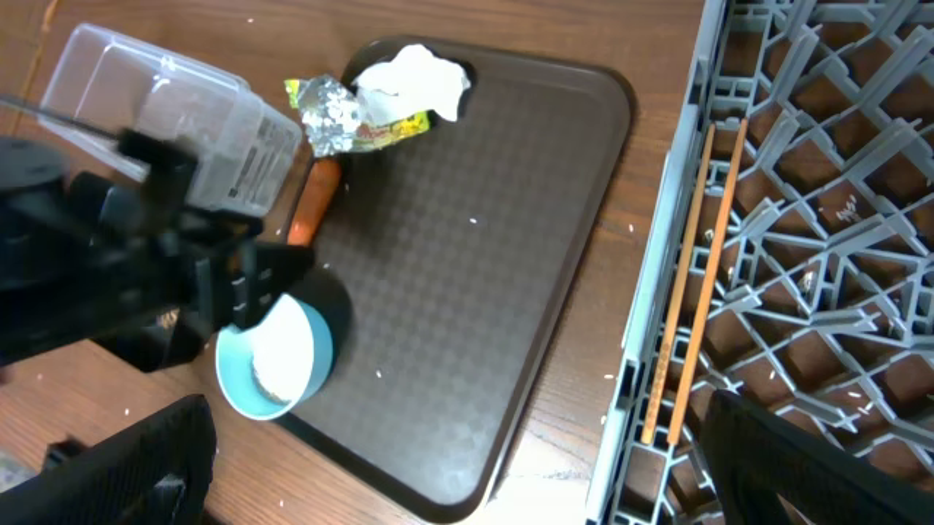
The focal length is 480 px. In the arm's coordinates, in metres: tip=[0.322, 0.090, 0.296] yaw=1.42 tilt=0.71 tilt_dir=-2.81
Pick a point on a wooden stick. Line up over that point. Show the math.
Wooden stick: at (702, 312)
Going straight down, the gripper lands at: (607, 373)
Offset right in the picture ≈ 0.069 m
Offset up in the picture ≈ 0.043 m
Picture right, in the arm's axes = (cos(yaw), sin(yaw)) = (cos(1.42), sin(1.42)) = (0.150, 0.989)
Picture up, in the arm's axes = (-sin(yaw), cos(yaw)) = (-0.989, 0.150)
Move = offset right × picture right + offset up × picture up = 0.069 × (0.150, 0.989) + 0.043 × (-0.989, 0.150) = (-0.032, 0.075) m
New position = tip + move = (0.322, 0.090) + (-0.032, 0.075) = (0.290, 0.165) m
Length of the move = √((-0.032)² + 0.075²) = 0.082 m
Already lined up (within 0.02 m)? 0.082 ≥ 0.02, so no
